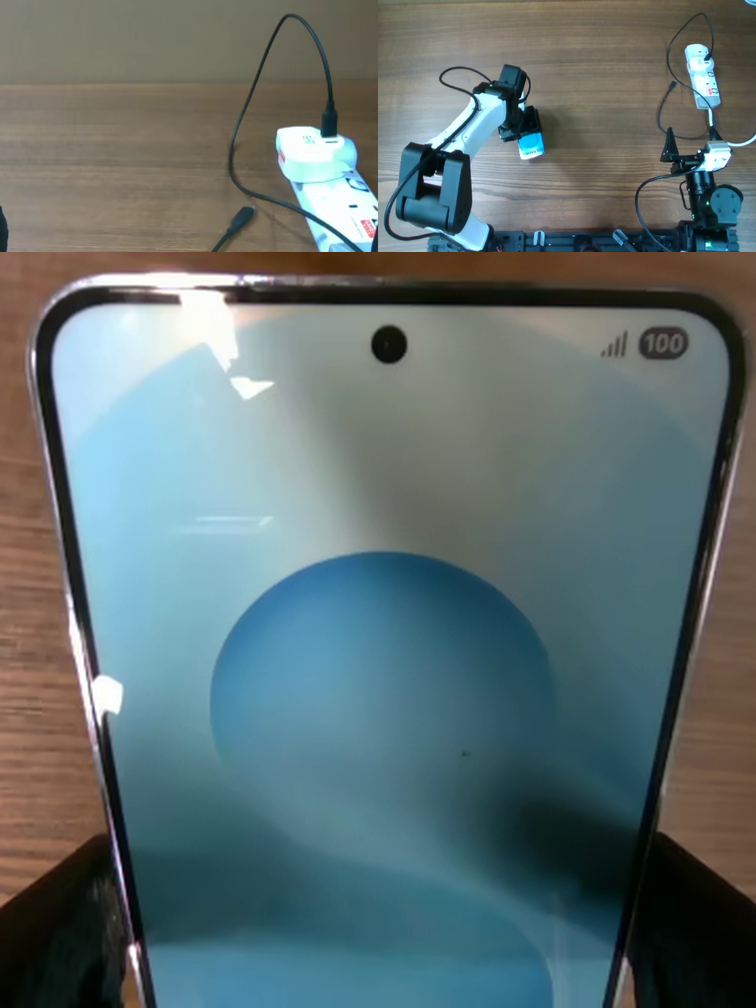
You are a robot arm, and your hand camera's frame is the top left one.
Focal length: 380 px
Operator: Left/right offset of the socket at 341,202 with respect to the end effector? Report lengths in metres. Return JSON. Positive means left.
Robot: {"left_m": -0.129}
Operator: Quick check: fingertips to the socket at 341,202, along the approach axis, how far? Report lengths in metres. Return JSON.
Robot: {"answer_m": 0.187}
